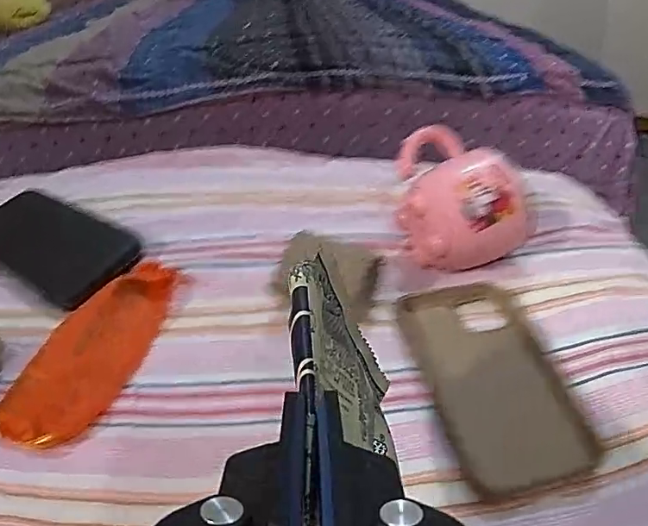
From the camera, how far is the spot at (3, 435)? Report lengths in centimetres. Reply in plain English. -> Somewhere near 23.2 centimeters.
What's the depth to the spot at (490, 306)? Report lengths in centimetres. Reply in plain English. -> About 33.0 centimeters.
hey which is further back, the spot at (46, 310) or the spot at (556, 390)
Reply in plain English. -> It's the spot at (46, 310).
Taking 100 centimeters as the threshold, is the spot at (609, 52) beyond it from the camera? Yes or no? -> Yes.
